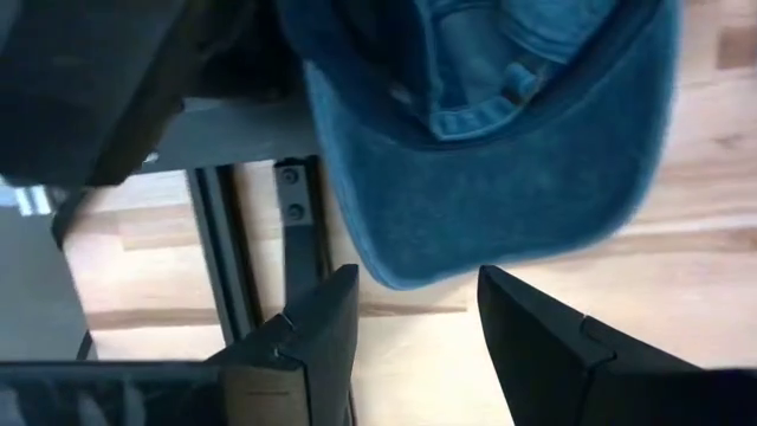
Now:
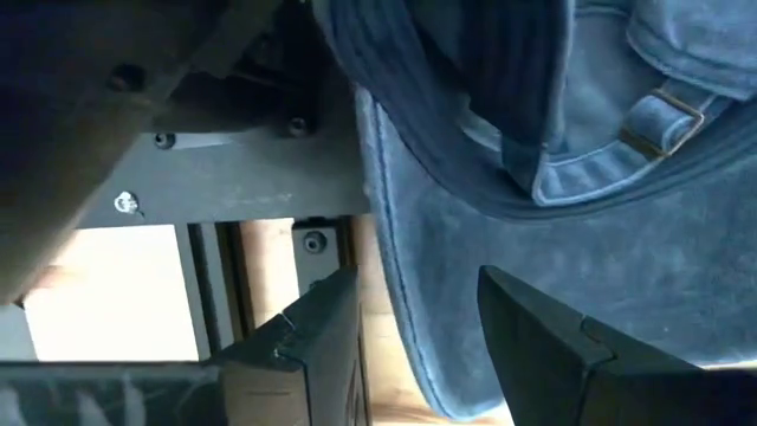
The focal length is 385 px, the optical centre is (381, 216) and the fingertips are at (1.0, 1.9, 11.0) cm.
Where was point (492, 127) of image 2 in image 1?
[404, 87]
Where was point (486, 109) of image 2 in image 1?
[397, 75]
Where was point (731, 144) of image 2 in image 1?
[569, 93]
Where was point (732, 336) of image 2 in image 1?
[580, 229]
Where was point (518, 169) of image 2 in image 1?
[422, 115]
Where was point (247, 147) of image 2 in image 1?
[238, 109]
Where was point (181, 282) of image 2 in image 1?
[192, 216]
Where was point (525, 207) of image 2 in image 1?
[431, 141]
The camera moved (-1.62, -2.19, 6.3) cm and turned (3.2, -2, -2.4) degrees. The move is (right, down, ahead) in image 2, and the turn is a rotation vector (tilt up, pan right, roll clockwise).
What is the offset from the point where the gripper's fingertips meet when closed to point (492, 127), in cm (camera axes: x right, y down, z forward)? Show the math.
Same point in image 1: (404, 87)
Lens distortion: small
With the camera's turn undone = (404, 87) rotated by (-3.2, 2, 2.4) degrees = (422, 111)
Shift in x = 422 - 492 = -70 px
Pixels from centre = 422 - 381 = 41 px
Depth = (focal length × move right - pixels from centre × move ahead) / shift = (385 × (-1.62) - 41 × 6.3) / (-70) = (-623.7 - 258.3) / (-70) = -882 / (-70) = 12.6 cm
Right of the camera = (x - centre x) × depth / focal length = (492 - 381) × 12.6 / 385 = 3.6 cm
Down from the camera = (y - centre y) × depth / focal length = (127 - 216) × 12.6 / 385 = -2.9 cm
Offset = (right, down, depth) - fingertips = (3.6, -2.9, 12.6) - (1.0, 1.9, 11.0) = (2.6, -4.8, 1.6) cm
Between the fingers? no
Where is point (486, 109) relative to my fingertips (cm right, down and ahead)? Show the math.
Same point in image 1: (397, 75)
Lens distortion: small
With the camera's turn undone = (397, 75) rotated by (-3.2, 2, 2.4) degrees = (415, 100)
Shift in x = 415 - 486 = -71 px
Pixels from centre = 415 - 381 = 34 px
Depth = (focal length × move right - pixels from centre × move ahead) / shift = (385 × (-1.62) - 34 × 6.3) / (-71) = (-623.7 - 214.2) / (-71) = -837.9 / (-71) = 11.8 cm
Right of the camera = (x - centre x) × depth / focal length = (486 - 381) × 11.8 / 385 = 3.2 cm
Down from the camera = (y - centre y) × depth / focal length = (109 - 216) × 11.8 / 385 = -3.3 cm
Offset = (right, down, depth) - fingertips = (3.2, -3.3, 11.8) - (1.0, 1.9, 11.0) = (2.2, -5.2, 0.8) cm
Between the fingers? no
